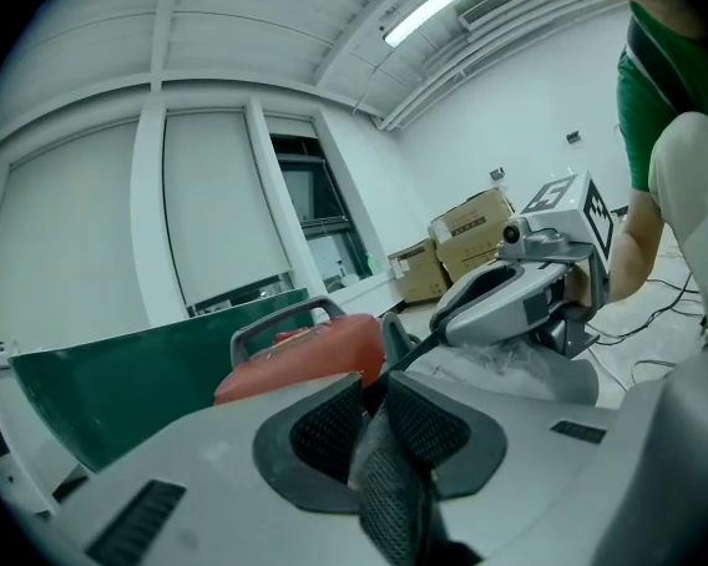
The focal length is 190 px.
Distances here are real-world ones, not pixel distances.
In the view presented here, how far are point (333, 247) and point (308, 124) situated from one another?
1.59m

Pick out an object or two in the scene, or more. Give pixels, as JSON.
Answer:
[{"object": "dark green panel", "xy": [120, 380]}]

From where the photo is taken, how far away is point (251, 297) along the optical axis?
4.308ft

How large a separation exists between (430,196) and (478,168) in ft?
2.58

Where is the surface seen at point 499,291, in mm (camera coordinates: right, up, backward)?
(104, -6, -113)

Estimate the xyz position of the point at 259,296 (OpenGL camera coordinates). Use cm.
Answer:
(-70.5, -9.8, -134.9)

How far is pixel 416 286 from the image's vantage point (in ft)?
5.12

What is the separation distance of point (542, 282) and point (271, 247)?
59.59 inches

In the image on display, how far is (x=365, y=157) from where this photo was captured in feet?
6.57

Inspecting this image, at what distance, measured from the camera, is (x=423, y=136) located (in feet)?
7.56

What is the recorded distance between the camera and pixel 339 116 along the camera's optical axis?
6.354 ft

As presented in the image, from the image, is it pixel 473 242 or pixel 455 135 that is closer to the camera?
pixel 473 242

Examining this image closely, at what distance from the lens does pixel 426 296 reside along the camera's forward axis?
1.52m

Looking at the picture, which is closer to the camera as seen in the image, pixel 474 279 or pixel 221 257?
pixel 474 279

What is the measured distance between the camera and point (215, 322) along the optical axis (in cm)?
44.3

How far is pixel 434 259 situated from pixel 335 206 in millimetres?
1218

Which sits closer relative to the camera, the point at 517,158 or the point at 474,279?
the point at 474,279

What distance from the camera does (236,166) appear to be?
130.7cm
